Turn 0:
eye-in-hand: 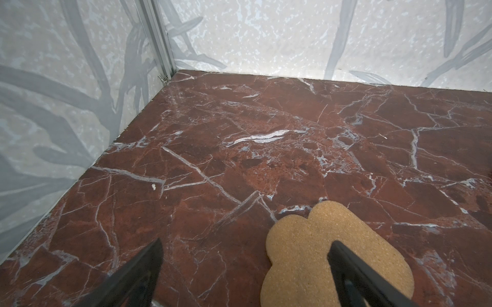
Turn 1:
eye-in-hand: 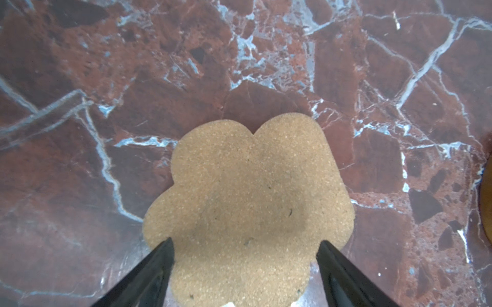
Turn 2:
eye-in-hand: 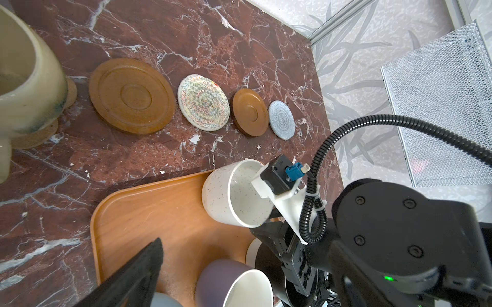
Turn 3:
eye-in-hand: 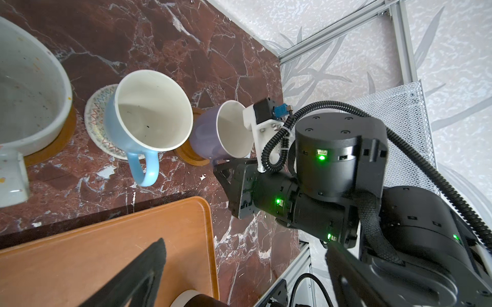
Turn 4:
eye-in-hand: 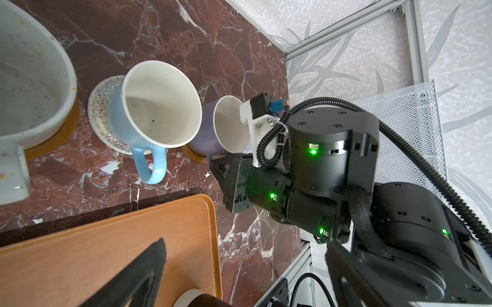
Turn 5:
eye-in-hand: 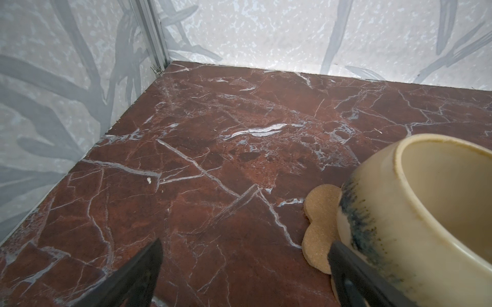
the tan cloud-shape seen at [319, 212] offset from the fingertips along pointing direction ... 7 cm
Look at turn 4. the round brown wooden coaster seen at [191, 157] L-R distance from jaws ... left by 9 cm
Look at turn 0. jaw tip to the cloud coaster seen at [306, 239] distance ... 9 cm
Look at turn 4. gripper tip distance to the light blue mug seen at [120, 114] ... 16 cm
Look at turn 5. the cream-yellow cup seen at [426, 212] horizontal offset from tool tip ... right by 8 cm
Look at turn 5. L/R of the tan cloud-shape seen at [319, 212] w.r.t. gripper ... right
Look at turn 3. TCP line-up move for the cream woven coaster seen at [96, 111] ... left by 20 cm, up by 3 cm
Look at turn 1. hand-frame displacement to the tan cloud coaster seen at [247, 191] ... right by 0 cm, up by 2 cm, forward by 2 cm
